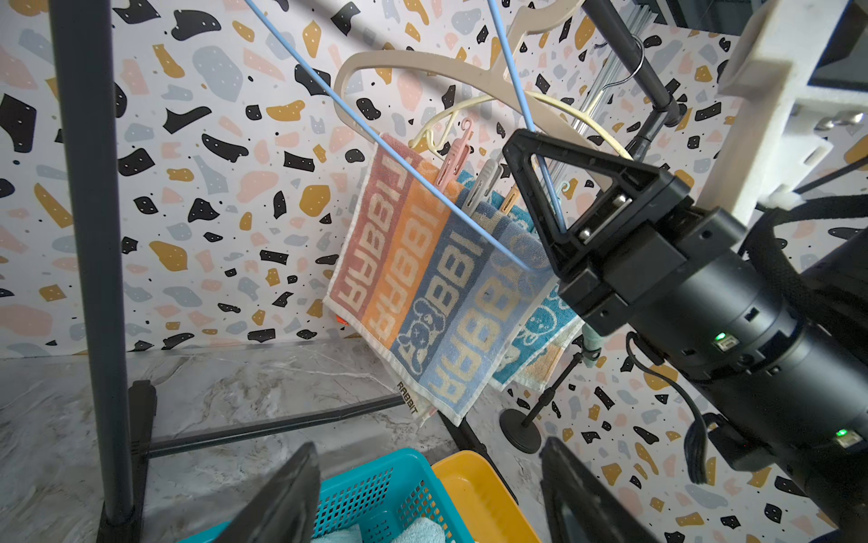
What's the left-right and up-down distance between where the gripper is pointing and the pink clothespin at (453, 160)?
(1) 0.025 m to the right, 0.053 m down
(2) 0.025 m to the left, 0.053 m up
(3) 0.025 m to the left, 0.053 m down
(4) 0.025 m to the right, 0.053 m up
(4)
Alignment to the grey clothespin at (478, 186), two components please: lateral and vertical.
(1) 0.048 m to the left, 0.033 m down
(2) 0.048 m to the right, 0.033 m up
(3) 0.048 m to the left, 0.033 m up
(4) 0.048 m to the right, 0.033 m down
(2)
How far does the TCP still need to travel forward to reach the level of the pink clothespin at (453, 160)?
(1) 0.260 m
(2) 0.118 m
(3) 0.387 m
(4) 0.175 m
(1)
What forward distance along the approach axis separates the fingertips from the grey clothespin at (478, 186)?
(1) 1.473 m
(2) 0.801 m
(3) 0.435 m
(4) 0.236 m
(4)
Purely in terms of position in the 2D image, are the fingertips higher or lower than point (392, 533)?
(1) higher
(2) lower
(1)
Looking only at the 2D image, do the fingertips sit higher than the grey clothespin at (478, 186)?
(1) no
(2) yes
(1)
